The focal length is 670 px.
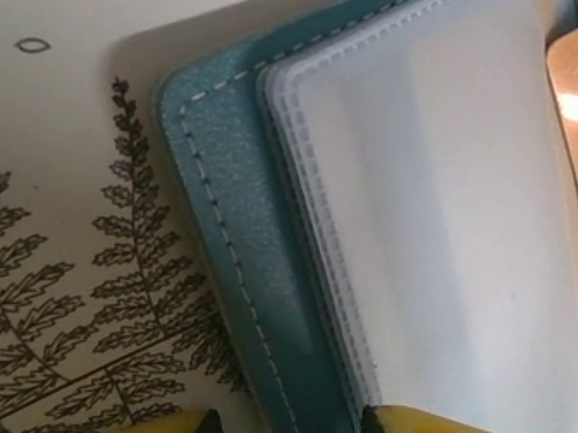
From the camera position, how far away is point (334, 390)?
9.6cm

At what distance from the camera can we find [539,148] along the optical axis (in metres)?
0.109

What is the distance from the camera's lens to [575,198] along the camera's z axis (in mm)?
120

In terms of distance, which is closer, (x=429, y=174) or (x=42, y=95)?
(x=42, y=95)

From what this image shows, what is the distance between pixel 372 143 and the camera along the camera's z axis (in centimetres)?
8.5

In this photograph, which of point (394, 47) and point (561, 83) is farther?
point (561, 83)

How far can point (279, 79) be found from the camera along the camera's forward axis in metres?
0.076

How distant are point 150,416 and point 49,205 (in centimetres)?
3.2

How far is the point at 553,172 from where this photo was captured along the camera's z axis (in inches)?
4.45

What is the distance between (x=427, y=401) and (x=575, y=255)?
0.140ft

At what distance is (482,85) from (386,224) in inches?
1.04

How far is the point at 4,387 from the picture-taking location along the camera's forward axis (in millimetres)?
76

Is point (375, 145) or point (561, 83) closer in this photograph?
point (375, 145)

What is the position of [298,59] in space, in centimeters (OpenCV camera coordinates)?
(0.1, -1.8, 7.7)

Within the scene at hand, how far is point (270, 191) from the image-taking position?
0.083 m

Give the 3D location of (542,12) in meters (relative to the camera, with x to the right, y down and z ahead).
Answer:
(0.040, -0.032, 0.104)

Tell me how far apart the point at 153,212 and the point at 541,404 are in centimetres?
8.3

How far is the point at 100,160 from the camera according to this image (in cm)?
7.6

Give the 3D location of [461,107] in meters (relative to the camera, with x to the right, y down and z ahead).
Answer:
(0.024, -0.016, 0.095)

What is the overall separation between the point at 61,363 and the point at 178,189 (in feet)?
0.081
